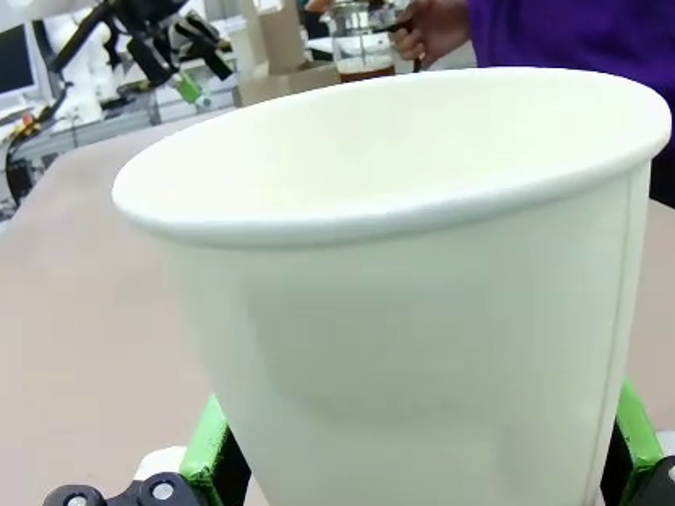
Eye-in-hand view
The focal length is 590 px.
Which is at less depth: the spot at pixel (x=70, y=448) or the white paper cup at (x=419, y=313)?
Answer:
white paper cup at (x=419, y=313)
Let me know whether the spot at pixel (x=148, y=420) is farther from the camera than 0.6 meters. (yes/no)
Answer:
No
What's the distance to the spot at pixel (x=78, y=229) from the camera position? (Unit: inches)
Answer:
23.6
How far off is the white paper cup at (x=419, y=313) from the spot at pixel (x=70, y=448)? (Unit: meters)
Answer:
0.280
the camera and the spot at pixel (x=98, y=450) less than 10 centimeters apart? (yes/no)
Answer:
No
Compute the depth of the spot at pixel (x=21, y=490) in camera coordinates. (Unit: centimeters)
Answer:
25.2
